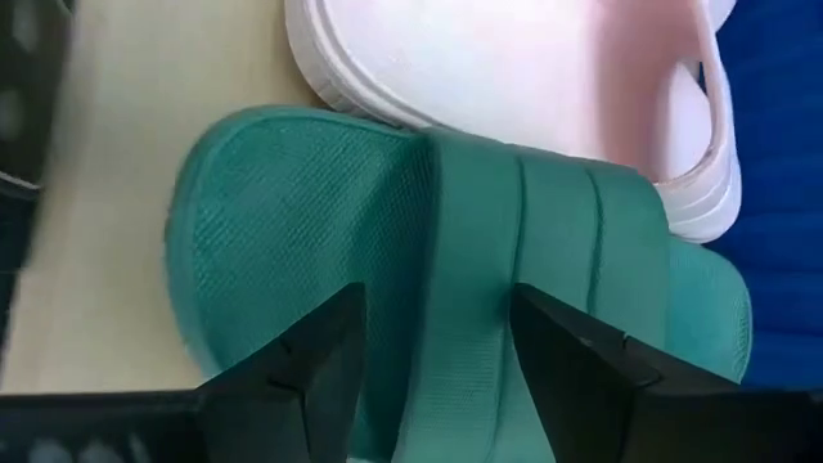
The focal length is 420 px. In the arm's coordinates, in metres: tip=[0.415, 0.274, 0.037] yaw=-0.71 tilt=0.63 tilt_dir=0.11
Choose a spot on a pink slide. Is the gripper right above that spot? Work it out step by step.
Pink slide: at (515, 77)
Spot straight below the gripper: (449, 302)
Gap right in the image ≈ 0.045 m
Gap up in the image ≈ 0.081 m
Image right, in the arm's axes = (cos(yaw), sin(yaw)) = (cos(-0.71), sin(-0.71)) = (0.758, -0.652)
Image up, in the arm's axes = (-sin(yaw), cos(yaw)) = (0.652, 0.758)
Move = gap right × image right + gap up × image up = 0.045 × (0.758, -0.652) + 0.081 × (0.652, 0.758) = (0.087, 0.032) m
New position = tip + move = (0.415, 0.274) + (0.087, 0.032) = (0.502, 0.306) m
Length of the move = √(0.087² + 0.032²) = 0.093 m
Lined up (within 0.02 m)? 0.093 ≥ 0.02, so no
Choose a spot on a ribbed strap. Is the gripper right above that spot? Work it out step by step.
Ribbed strap: at (540, 232)
Spot straight below the gripper: (449, 302)
Gap right in the image ≈ 0.020 m
Gap up in the image ≈ 0.018 m
Image right, in the arm's axes = (cos(yaw), sin(yaw)) = (cos(-0.71), sin(-0.71)) = (0.758, -0.652)
Image up, in the arm's axes = (-sin(yaw), cos(yaw)) = (0.652, 0.758)
Move = gap right × image right + gap up × image up = 0.020 × (0.758, -0.652) + 0.018 × (0.652, 0.758) = (0.027, 0.001) m
New position = tip + move = (0.415, 0.274) + (0.027, 0.001) = (0.442, 0.275) m
Length of the move = √(0.027² + 0.001²) = 0.027 m
Lined up (within 0.02 m)? 0.027 ≥ 0.02, so no
